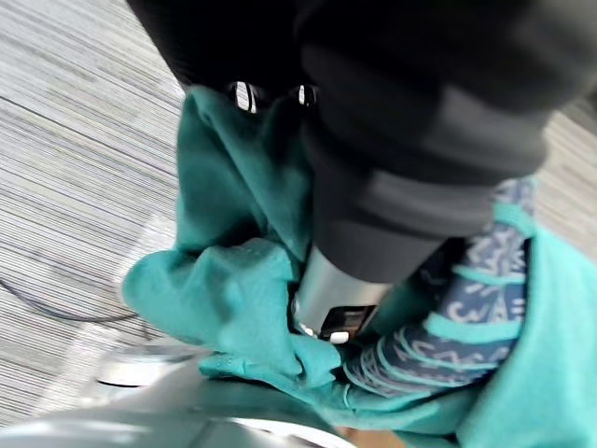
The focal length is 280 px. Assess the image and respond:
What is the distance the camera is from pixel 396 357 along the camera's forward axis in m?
0.085

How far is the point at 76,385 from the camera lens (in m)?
0.508

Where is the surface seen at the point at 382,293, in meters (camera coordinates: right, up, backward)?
(0.022, -0.017, -0.080)

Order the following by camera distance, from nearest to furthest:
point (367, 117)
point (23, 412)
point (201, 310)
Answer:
point (367, 117), point (201, 310), point (23, 412)

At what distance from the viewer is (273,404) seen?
0.143m

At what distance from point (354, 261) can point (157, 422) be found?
5.71 inches

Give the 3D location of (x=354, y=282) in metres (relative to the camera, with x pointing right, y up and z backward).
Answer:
(0.013, -0.014, -0.077)

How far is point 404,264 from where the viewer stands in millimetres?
72

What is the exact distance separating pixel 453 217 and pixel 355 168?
0.024 metres

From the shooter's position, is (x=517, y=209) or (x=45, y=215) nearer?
(x=517, y=209)

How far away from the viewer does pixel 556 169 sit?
3.842 feet

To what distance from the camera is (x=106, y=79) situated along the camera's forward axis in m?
0.657

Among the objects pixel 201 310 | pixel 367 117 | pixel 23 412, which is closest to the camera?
pixel 367 117

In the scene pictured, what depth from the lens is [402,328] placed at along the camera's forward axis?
0.084 meters

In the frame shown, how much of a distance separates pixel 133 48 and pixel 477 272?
912 mm

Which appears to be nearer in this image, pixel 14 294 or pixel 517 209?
pixel 517 209

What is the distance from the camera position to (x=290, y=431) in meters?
0.132

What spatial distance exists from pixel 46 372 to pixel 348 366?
0.661 metres

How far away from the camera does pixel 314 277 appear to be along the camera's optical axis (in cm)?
7.9

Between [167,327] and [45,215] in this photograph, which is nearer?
[167,327]

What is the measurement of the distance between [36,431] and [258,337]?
151mm

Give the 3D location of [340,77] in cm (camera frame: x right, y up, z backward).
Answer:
(0.6, 3.0, -5.4)

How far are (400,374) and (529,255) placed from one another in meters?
0.050
